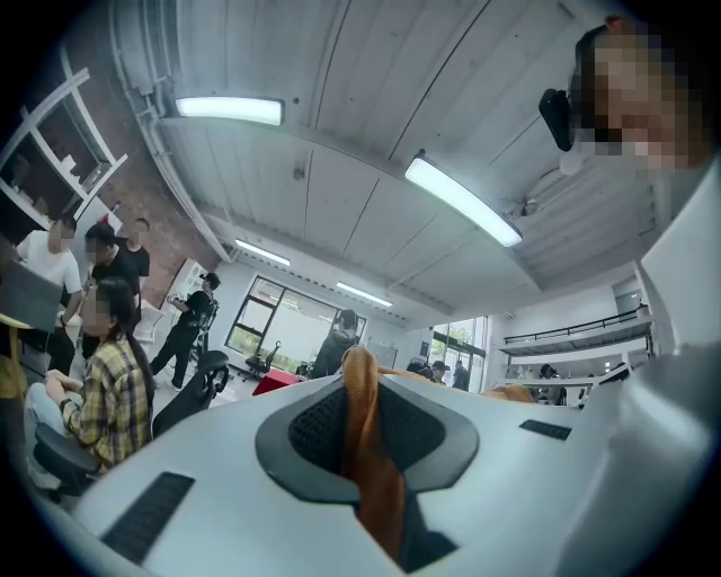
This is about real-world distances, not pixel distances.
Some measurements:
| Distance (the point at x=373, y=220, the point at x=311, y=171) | 0.9 m. |
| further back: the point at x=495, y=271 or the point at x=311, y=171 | The point at x=495, y=271. |
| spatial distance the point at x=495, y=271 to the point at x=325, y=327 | 4.2 m. |
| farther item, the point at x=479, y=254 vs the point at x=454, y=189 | The point at x=479, y=254. |
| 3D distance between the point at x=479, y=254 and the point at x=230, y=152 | 3.4 m. |
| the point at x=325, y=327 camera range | 4.8 m. |
